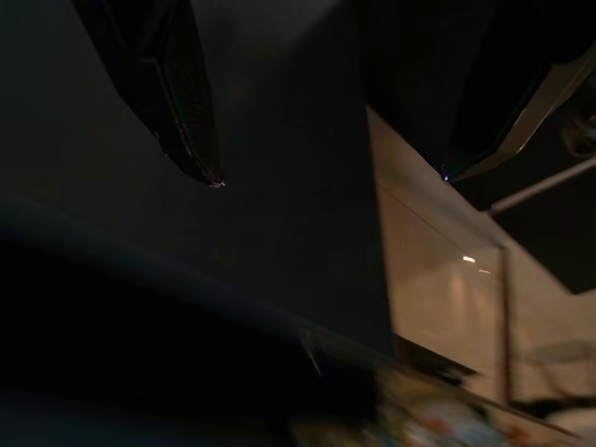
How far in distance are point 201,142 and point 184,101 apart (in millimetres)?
13

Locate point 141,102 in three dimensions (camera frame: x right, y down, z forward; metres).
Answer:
(-0.032, -0.025, 0.075)

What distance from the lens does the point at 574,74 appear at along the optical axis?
2.64 inches

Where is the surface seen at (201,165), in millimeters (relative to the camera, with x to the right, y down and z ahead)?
(-25, -16, 95)

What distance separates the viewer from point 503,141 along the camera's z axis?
0.269 feet

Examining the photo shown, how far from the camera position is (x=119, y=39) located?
6.4cm

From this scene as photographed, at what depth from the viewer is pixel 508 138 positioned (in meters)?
0.081

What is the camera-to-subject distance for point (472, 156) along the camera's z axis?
9.4cm

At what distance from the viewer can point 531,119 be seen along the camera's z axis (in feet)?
0.250

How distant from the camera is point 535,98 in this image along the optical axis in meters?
0.073

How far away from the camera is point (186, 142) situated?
85 millimetres

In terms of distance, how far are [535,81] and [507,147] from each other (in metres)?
0.016

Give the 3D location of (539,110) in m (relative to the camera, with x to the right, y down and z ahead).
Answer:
(0.048, -0.024, 0.074)

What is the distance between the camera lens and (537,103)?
0.241 ft
